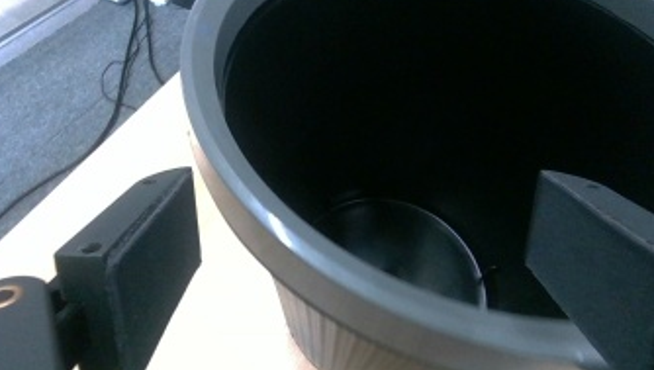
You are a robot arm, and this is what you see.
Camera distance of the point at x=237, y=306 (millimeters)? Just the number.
392
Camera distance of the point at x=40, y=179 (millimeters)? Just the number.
1194
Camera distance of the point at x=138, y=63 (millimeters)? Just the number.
1466
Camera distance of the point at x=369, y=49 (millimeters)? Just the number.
274
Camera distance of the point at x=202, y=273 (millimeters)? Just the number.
408
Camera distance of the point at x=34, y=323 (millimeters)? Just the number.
57
